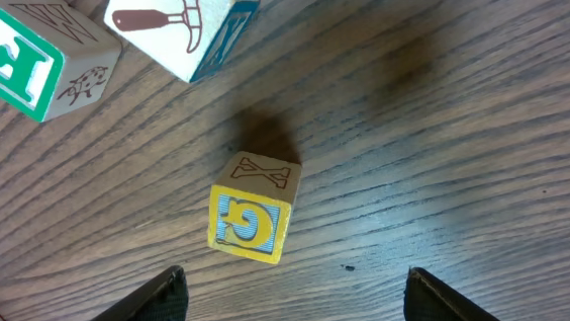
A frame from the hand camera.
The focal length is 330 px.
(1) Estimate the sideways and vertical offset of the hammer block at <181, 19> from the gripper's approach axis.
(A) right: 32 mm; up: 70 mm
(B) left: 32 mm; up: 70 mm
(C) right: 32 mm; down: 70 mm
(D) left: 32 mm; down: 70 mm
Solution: B
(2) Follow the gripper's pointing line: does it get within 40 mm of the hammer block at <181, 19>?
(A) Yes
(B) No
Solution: B
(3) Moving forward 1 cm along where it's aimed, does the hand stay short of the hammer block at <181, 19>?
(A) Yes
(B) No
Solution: A
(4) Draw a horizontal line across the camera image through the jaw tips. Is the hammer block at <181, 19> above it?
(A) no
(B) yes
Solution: B
